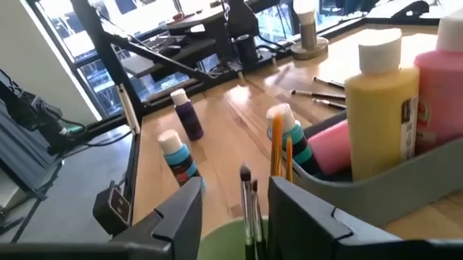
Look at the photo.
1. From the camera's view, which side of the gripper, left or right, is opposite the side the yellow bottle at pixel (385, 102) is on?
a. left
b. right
a
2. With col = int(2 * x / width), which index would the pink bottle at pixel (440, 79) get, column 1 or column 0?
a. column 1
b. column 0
a
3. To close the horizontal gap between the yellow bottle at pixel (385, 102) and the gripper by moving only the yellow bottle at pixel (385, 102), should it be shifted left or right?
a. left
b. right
a
